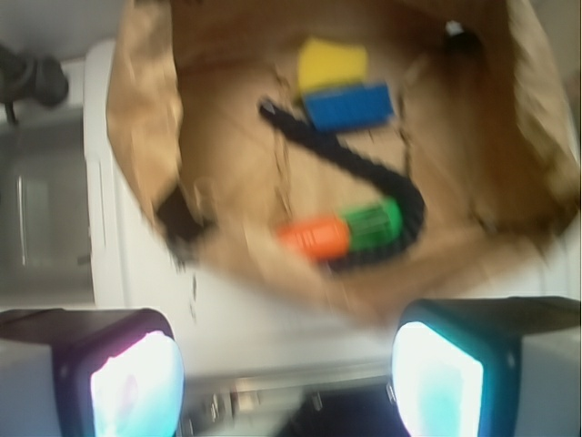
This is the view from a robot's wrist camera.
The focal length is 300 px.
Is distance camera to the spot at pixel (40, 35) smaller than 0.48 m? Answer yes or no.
yes
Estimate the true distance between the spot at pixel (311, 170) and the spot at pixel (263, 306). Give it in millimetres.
118 mm
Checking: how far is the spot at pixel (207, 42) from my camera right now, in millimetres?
228 mm
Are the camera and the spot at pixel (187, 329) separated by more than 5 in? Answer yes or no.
yes
